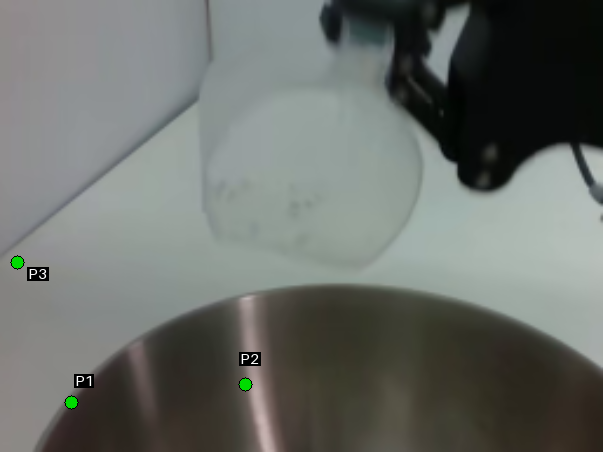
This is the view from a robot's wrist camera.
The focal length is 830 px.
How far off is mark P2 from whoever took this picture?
0.352 meters

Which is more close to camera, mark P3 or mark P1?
Mark P1

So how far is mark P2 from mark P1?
0.098 meters

